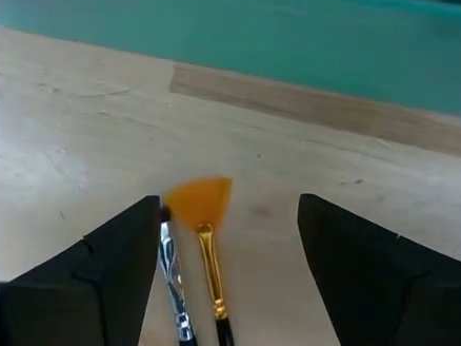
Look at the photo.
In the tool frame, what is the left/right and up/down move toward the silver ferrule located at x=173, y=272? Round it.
left: 2 cm, down: 3 cm
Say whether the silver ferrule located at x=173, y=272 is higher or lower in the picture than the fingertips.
lower
